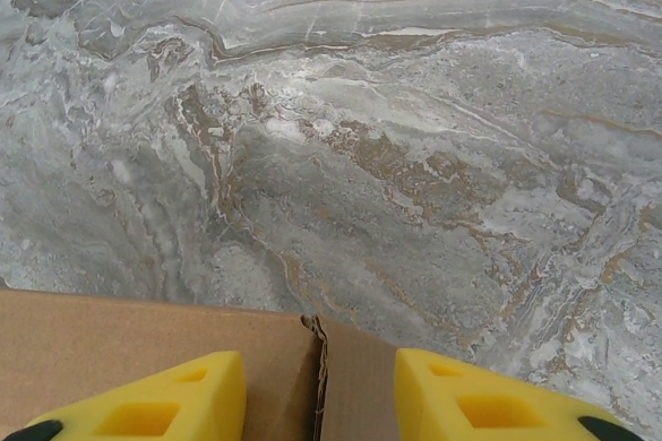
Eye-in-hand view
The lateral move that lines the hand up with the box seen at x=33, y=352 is 80 millimeters to the left.
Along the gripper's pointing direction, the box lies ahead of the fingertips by 24 millimeters.
